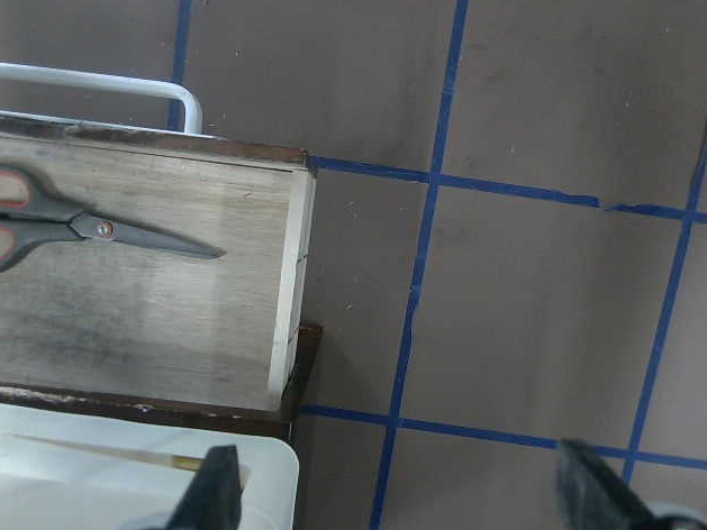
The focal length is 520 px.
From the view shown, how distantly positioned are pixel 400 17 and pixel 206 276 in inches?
11.21

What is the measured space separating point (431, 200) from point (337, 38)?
0.546 ft

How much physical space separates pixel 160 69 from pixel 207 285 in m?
0.229

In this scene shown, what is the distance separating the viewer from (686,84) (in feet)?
1.520

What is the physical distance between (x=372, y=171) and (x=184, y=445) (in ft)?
0.945

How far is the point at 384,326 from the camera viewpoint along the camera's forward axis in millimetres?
499

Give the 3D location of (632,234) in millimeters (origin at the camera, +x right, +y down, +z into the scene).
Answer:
(258, -29, 482)

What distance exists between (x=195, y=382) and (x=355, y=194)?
21.8 cm

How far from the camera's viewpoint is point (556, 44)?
0.461 m

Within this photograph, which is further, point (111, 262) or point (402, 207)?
point (402, 207)

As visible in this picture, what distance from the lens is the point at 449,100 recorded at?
1.541ft

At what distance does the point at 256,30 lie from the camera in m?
0.466

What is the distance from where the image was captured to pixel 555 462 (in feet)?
1.685

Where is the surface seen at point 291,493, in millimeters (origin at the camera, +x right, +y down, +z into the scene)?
(-35, 129, 293)

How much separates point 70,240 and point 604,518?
0.366 metres

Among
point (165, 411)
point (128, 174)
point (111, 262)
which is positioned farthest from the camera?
point (111, 262)

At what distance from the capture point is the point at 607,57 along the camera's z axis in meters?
0.462

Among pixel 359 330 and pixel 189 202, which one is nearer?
pixel 189 202

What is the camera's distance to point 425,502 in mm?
522

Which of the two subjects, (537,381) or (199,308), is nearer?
(199,308)

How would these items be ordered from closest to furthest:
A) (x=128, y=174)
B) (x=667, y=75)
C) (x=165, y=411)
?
1. (x=165, y=411)
2. (x=128, y=174)
3. (x=667, y=75)

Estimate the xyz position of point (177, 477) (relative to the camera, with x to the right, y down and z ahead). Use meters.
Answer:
(-0.099, 0.119, 0.291)

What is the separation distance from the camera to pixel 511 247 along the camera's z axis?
48.6 cm
